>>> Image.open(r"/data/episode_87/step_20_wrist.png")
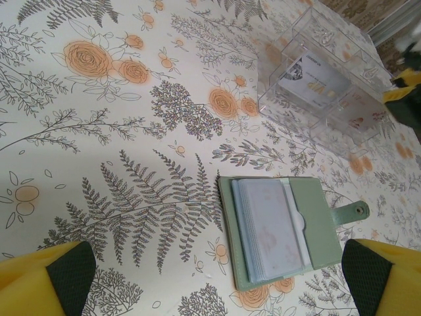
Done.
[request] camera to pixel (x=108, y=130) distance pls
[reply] Somewhere near 215mm.
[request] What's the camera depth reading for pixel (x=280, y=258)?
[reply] Roughly 245mm from the viewpoint.
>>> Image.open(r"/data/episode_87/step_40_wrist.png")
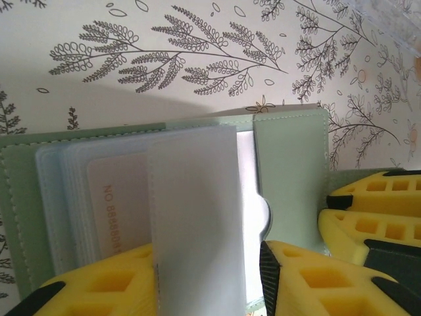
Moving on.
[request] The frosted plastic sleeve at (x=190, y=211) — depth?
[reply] Roughly 92mm.
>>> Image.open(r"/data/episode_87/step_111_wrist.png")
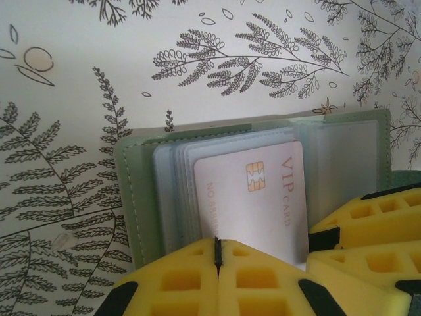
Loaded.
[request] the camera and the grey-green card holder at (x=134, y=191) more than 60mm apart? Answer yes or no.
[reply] yes
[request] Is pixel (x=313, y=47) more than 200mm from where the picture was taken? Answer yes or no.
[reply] no
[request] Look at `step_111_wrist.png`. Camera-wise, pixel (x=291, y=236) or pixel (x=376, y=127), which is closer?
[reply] I'd say pixel (x=291, y=236).
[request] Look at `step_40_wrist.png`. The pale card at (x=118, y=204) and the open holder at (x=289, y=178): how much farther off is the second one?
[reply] Looks like 48mm.
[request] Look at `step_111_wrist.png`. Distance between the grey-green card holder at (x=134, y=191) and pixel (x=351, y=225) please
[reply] They're about 96mm apart.
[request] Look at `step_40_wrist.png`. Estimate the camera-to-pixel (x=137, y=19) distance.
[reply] Its depth is about 99mm.
